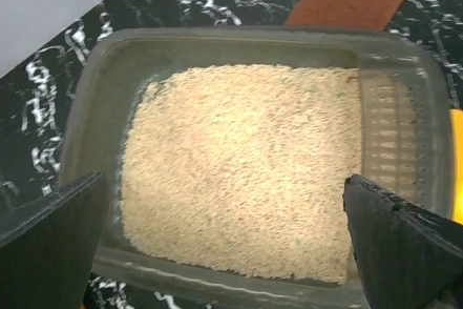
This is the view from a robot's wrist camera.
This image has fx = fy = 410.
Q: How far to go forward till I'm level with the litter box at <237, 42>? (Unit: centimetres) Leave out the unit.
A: 24.6
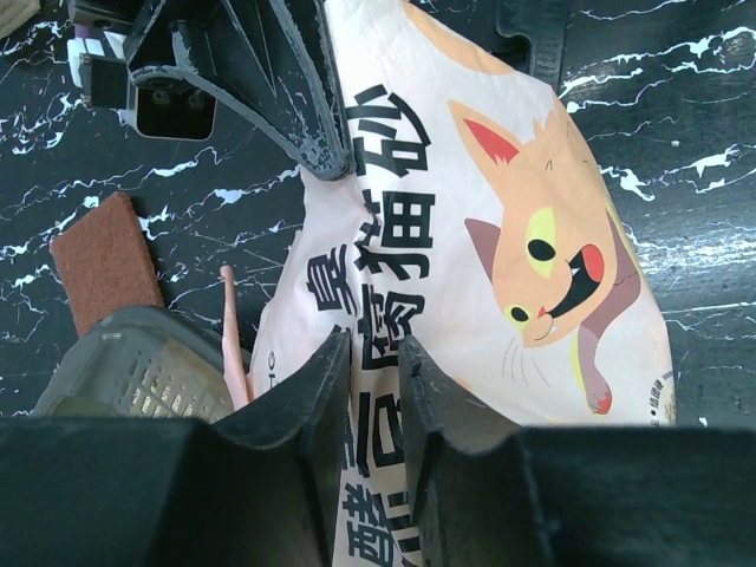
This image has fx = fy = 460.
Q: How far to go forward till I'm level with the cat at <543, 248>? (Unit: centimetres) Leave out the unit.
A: 4.0
